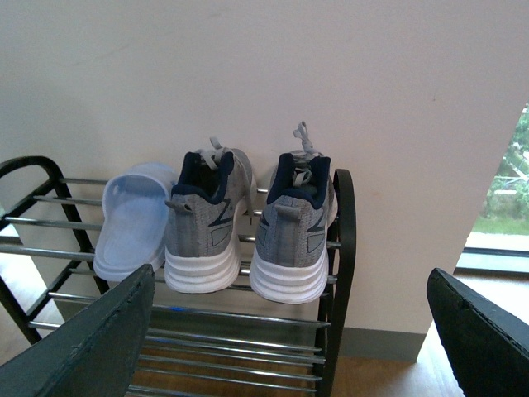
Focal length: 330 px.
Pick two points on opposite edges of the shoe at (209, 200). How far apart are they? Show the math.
Actual size ≈ 18.7 cm
Opposite edges: (190, 293), (221, 146)
Apparent size = √((221 - 190)² + (293 - 146)²) = 150 px
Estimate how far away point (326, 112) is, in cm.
51.1
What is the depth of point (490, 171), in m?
0.52
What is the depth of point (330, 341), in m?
0.39
